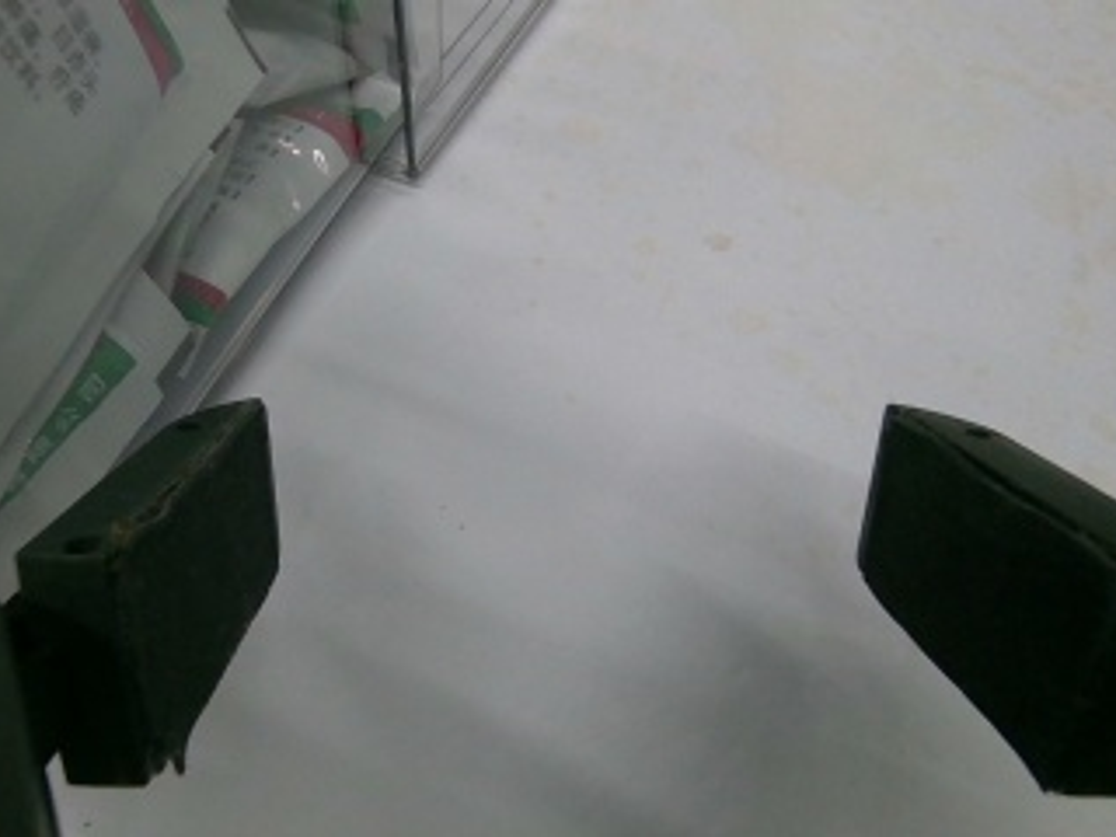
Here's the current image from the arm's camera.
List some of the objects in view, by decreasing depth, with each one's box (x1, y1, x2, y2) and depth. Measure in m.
- white tube: [174, 115, 356, 328]; 0.139 m
- white plastic packet: [241, 28, 363, 108]; 0.136 m

